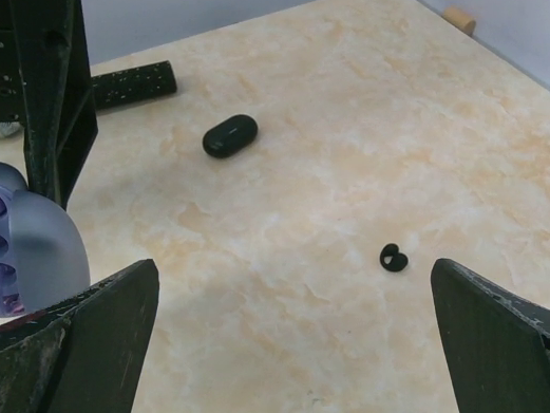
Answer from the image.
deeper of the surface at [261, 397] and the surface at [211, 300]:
the surface at [211, 300]
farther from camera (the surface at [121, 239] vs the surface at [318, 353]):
the surface at [121, 239]
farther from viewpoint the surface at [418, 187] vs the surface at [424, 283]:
the surface at [418, 187]
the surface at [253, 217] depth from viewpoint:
45 centimeters
